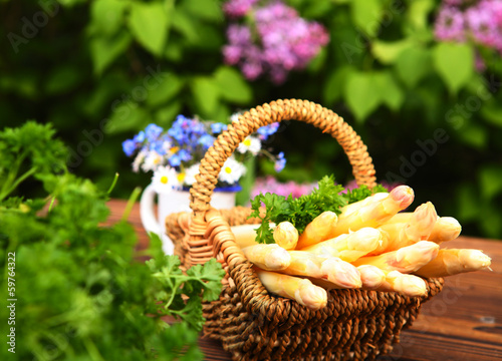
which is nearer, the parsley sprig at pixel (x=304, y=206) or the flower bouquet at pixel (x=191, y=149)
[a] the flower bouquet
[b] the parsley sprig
b
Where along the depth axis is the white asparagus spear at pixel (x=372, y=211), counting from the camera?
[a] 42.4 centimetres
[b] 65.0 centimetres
b
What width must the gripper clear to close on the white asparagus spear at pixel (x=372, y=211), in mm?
23 millimetres
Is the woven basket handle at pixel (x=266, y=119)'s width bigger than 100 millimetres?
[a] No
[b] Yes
b
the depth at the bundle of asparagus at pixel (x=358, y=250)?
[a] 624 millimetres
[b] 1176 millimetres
a
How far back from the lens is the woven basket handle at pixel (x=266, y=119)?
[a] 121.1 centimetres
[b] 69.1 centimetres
b
